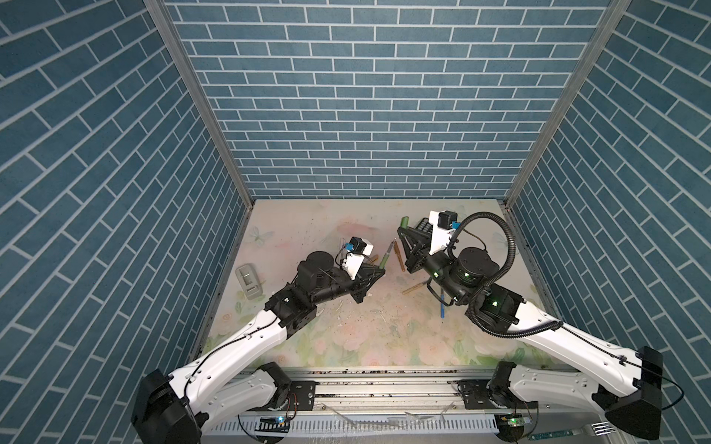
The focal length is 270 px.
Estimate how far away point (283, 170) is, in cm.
114.1
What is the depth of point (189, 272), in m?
0.855
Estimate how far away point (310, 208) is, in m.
1.219
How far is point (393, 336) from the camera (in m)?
0.860
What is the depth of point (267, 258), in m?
1.056
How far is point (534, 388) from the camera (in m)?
0.586
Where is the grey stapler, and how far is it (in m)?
(247, 274), 0.969 m
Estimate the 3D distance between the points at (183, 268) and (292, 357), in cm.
42.6
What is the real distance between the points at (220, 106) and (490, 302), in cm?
101.3
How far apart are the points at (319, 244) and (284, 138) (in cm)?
42.7
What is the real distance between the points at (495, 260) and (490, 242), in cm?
8.4
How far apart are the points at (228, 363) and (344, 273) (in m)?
0.278
